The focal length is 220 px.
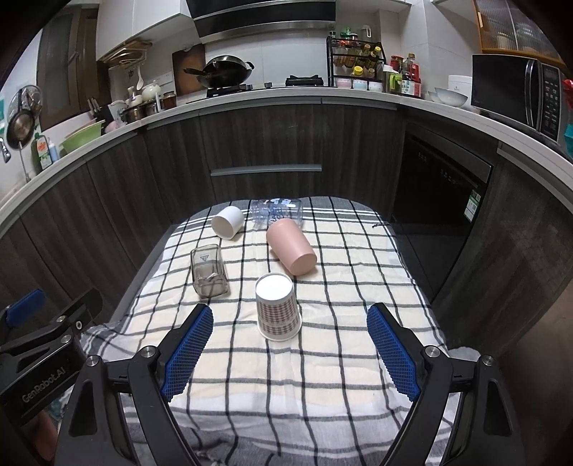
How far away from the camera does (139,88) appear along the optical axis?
3.478 feet

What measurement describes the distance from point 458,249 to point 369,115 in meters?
0.711

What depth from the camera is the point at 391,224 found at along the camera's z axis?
1.156 metres

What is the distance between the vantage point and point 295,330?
0.330 meters

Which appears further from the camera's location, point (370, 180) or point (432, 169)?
point (370, 180)

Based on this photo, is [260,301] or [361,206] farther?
[361,206]

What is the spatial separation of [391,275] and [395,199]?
83.0cm

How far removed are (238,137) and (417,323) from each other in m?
1.054

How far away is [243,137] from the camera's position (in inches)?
38.43

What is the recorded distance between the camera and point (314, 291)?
1.315 feet

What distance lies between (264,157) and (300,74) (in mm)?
767

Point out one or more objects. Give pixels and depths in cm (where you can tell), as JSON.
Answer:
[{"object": "dishwasher", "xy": [440, 186], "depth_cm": 61.9}, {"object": "white cup", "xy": [228, 222], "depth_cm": 49.8}, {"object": "pink cup", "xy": [292, 247], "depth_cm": 41.7}, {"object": "clear printed glass", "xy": [277, 211]}, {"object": "checked paper cup", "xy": [277, 309], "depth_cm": 28.6}, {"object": "plaid cloth", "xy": [340, 358], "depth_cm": 29.3}]

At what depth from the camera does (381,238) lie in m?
0.506

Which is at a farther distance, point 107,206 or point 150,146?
point 150,146

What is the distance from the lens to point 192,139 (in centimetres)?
97.9

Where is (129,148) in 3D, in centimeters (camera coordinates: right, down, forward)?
(-85.3, -51.6, 85.4)

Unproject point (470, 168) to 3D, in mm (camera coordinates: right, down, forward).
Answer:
(508, -219, 433)

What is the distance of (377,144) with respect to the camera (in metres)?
0.934
